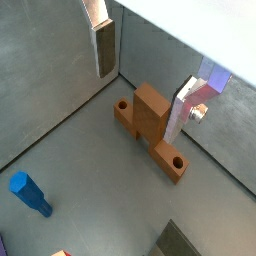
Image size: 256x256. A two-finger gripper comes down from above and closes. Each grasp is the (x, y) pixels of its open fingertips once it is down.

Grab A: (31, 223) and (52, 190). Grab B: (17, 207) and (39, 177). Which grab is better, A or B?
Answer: B

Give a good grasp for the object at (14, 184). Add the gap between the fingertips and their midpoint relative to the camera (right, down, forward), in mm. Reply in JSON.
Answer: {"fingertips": [[16, 211], [41, 176]], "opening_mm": 45, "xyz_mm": [-135, 68, 220]}

